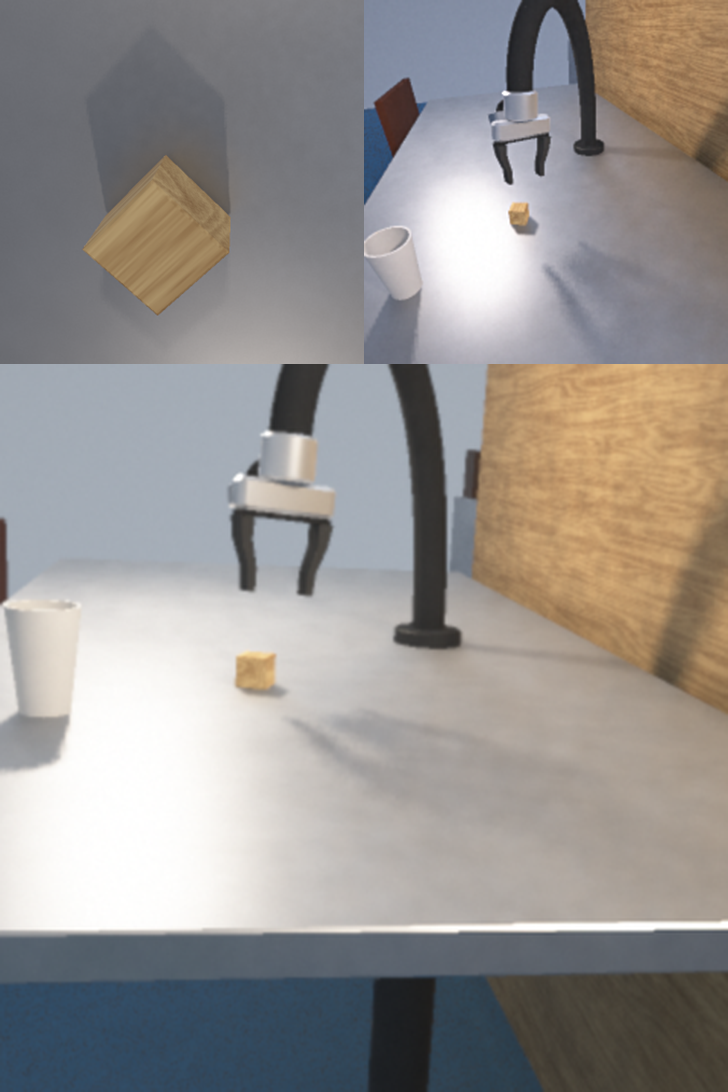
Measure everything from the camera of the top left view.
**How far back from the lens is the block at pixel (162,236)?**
The range from the camera to the block at pixel (162,236) is 16 centimeters.

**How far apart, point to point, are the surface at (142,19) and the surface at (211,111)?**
From the surface at (142,19) to the surface at (211,111) it is 4 centimeters.

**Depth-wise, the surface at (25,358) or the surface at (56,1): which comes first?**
Of the surface at (25,358) and the surface at (56,1), the lower depth value goes to the surface at (56,1).

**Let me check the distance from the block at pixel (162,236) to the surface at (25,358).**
In the real scene, the block at pixel (162,236) and the surface at (25,358) are separated by 10 centimeters, point to point.

